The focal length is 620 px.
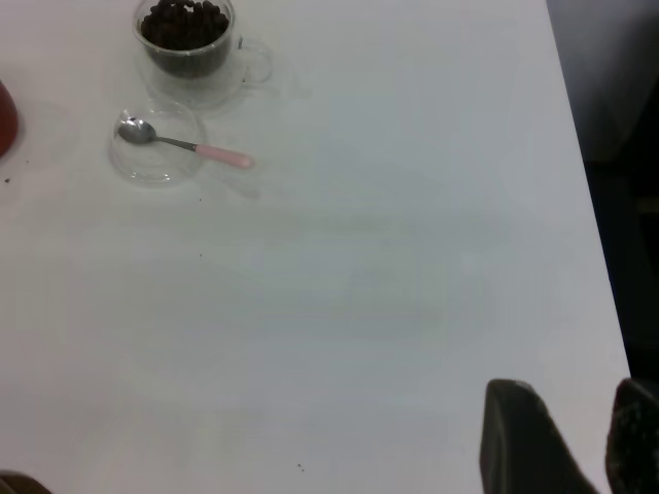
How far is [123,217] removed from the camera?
52.4 cm

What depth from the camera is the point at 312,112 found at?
23.07 inches

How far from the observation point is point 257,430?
0.448 metres

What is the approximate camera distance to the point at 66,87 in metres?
0.587

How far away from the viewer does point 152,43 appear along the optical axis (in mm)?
534

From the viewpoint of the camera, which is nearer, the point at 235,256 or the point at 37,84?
the point at 235,256

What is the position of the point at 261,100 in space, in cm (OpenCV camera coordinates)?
(-5.9, -14.4, 59.1)

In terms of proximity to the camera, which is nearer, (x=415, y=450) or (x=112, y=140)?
(x=415, y=450)

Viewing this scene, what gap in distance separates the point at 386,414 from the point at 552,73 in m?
0.382

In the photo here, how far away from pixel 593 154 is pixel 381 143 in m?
0.695

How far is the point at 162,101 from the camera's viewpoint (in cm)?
58.3

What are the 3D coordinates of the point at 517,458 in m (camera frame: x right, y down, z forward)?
(0.028, 0.030, 0.093)

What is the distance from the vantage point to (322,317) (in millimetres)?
491

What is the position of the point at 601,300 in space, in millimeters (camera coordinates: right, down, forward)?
(223, 38, 508)

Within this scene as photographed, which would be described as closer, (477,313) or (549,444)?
(549,444)

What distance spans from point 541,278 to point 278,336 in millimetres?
219

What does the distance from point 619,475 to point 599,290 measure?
1.377ft

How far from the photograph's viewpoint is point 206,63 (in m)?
0.556

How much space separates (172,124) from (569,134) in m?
0.366

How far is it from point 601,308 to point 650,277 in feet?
1.527

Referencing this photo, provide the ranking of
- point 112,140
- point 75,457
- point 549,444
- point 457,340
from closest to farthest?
1. point 549,444
2. point 75,457
3. point 457,340
4. point 112,140

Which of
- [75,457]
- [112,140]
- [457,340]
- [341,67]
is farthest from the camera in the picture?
[341,67]

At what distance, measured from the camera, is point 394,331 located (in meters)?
0.488
